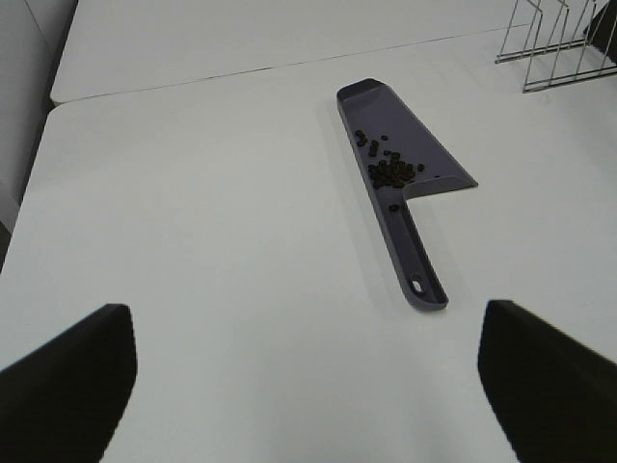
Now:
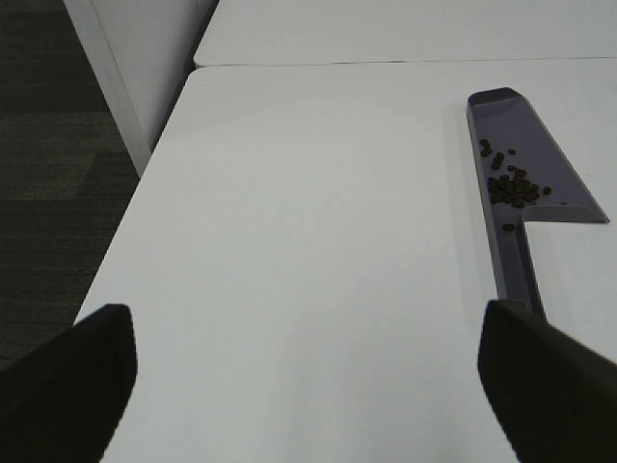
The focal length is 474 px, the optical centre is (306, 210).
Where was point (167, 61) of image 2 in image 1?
[19, 104]
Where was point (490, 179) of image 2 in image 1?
[370, 167]
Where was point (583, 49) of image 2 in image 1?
[429, 33]
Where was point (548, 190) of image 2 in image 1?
[421, 167]
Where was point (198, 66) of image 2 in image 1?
[56, 103]
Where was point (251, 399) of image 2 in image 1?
[175, 440]
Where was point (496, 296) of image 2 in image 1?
[394, 274]
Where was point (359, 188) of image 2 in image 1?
[250, 199]
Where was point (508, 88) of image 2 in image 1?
[370, 79]
